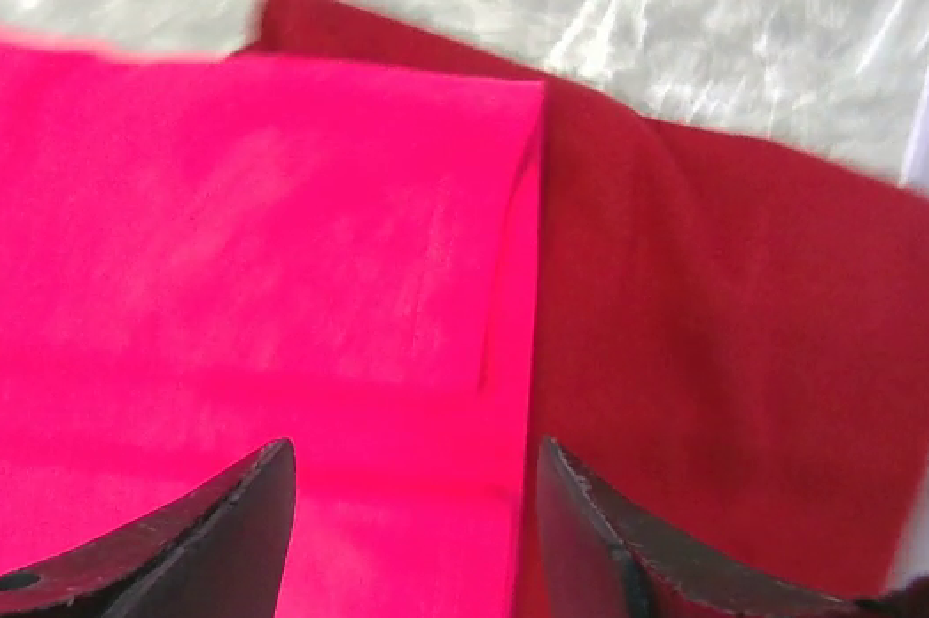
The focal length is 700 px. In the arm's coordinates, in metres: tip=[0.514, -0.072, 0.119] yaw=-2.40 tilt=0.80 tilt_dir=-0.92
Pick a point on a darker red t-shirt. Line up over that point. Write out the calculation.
Darker red t-shirt: at (743, 340)
Where the gripper would land: (403, 409)
Error right in the image ~ 0.117 m
Error up in the image ~ 0.021 m
Image right, in the arm's axes = (cos(yaw), sin(yaw)) = (cos(-2.40), sin(-2.40)) = (-0.737, -0.675)
Image up, in the arm's axes = (-sin(yaw), cos(yaw)) = (0.675, -0.737)
Move = error right * image right + error up * image up = 0.117 * (-0.737, -0.675) + 0.021 * (0.675, -0.737) = (-0.072, -0.094) m
New position = tip + move = (0.514, -0.072) + (-0.072, -0.094) = (0.442, -0.166) m
Distance to move = sqrt((-0.072)**2 + (-0.094)**2) = 0.118 m
Already lined up (within 0.02 m)? 0.118 >= 0.02, so no
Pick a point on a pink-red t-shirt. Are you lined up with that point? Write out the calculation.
Pink-red t-shirt: at (176, 270)
Where the gripper would land: (403, 409)
Error right in the image ~ -0.073 m
Error up in the image ~ 0.046 m
Image right, in the arm's axes = (cos(yaw), sin(yaw)) = (cos(-2.40), sin(-2.40)) = (-0.737, -0.675)
Image up, in the arm's axes = (-sin(yaw), cos(yaw)) = (0.675, -0.737)
Move = error right * image right + error up * image up = -0.073 * (-0.737, -0.675) + 0.046 * (0.675, -0.737) = (0.085, 0.015) m
New position = tip + move = (0.514, -0.072) + (0.085, 0.015) = (0.599, -0.057) m
Distance to move = sqrt(0.085**2 + 0.015**2) = 0.086 m
Lined up (within 0.02 m)? 0.086 >= 0.02, so no
